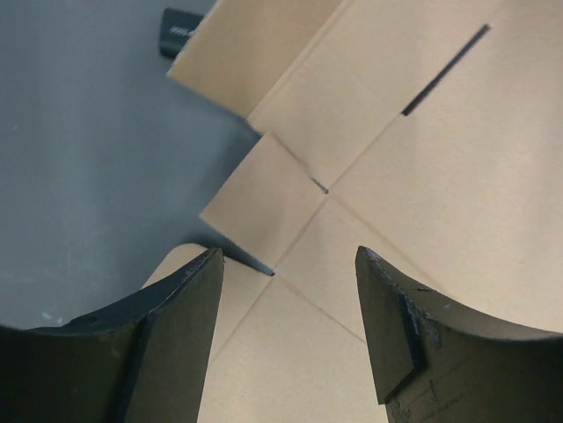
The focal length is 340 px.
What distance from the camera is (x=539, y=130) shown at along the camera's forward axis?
0.250 meters

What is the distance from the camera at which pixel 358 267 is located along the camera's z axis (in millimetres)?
146

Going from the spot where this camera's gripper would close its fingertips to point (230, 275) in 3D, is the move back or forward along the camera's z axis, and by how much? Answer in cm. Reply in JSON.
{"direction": "forward", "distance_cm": 4.5}

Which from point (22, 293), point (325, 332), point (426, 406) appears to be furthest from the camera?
point (325, 332)

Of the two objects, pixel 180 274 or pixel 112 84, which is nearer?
pixel 180 274

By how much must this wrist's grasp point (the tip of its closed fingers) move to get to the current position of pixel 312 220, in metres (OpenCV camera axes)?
(0.015, -0.014, 0.057)

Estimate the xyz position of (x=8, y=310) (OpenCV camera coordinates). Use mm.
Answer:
(-137, 48, 167)

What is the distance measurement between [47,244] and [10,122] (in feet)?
0.200

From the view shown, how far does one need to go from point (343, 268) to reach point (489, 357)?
0.163 meters

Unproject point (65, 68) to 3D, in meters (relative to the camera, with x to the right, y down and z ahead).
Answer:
(-0.109, -0.071, 0.168)

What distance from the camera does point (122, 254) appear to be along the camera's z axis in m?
0.180

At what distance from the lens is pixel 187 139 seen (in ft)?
0.609

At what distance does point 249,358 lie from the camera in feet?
0.654

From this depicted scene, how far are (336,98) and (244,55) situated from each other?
66 mm

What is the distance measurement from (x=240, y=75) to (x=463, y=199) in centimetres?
16.8

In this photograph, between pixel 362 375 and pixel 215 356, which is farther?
pixel 362 375

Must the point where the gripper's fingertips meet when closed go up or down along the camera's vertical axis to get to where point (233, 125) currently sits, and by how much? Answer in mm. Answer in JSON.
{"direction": "up", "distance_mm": 67}

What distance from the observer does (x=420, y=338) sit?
0.251 feet

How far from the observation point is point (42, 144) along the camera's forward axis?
168 mm

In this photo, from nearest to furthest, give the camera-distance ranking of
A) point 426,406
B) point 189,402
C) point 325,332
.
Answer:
point 426,406, point 189,402, point 325,332

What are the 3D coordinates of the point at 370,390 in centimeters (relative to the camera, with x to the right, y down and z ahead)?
(5.4, 11.4, 21.8)

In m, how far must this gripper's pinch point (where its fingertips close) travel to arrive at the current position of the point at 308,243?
0.058

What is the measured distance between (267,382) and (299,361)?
2.2cm

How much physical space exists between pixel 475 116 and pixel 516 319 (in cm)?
15.1

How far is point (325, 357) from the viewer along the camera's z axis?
0.692 ft

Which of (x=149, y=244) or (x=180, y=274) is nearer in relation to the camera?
(x=180, y=274)

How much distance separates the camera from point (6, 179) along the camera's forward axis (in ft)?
0.540
